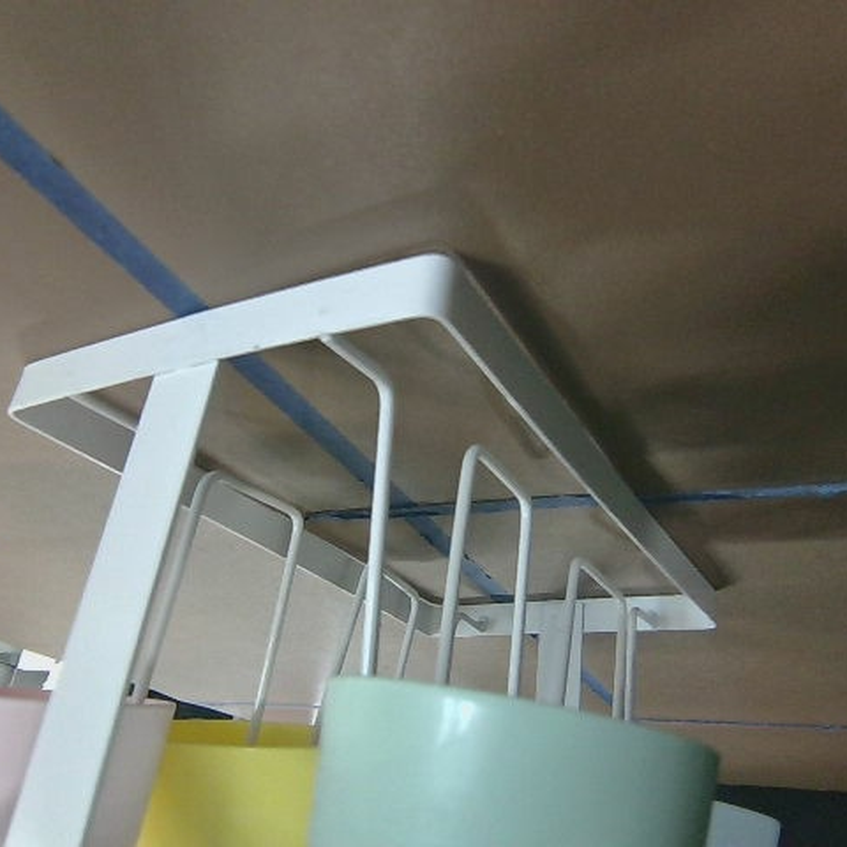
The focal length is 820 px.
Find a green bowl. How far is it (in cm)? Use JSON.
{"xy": [427, 766], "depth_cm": 12.5}
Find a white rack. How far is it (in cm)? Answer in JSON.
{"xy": [180, 352], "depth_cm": 18.4}
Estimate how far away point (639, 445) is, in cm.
22.3
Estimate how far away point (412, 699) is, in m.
0.130
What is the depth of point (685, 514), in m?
0.261
